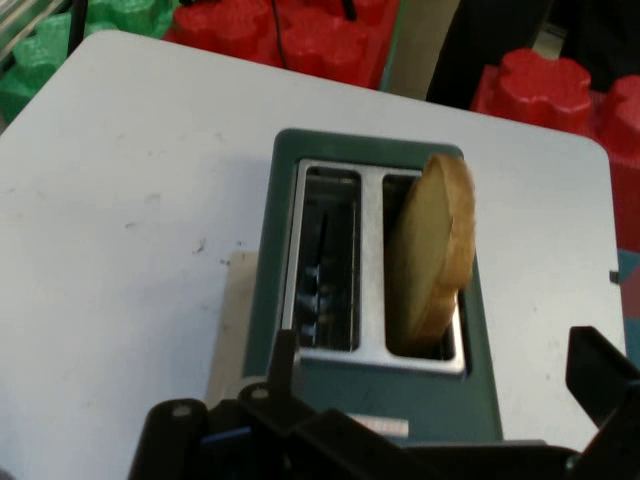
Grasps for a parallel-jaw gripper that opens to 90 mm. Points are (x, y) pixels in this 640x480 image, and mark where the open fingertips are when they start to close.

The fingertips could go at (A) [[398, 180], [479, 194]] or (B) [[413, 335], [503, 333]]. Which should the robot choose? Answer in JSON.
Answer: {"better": "A", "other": "misses"}

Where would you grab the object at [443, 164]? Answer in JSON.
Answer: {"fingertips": [[409, 223], [479, 230]]}

